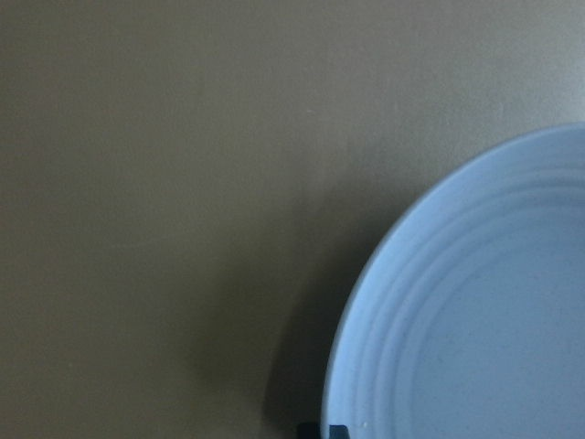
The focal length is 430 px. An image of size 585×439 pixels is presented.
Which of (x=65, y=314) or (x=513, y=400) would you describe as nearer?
(x=65, y=314)

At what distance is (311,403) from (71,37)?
15.7 centimetres

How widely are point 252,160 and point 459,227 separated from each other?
84 millimetres

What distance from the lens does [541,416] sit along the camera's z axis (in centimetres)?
17.9

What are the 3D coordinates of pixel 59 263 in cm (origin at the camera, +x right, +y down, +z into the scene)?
(-7.7, 1.4, 14.0)

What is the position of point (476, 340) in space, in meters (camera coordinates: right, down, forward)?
(0.077, 0.050, 0.178)

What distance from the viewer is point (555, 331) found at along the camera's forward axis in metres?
0.18

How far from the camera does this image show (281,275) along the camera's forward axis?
0.16 metres

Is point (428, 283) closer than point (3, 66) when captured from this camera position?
No

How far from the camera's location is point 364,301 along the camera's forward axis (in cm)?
15.5

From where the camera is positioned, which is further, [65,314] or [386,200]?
[386,200]

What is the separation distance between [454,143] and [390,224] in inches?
1.87

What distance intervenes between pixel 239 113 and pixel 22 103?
0.233 ft

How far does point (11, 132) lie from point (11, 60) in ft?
0.08

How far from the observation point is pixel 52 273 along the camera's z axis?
0.14 m

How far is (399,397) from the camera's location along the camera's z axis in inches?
6.63

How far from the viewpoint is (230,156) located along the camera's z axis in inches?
6.18

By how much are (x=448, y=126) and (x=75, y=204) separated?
15.1cm

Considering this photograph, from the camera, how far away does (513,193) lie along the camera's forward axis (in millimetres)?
168

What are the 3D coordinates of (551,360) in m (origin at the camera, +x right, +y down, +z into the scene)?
(0.111, 0.060, 0.182)

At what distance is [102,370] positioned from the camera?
14.3 centimetres
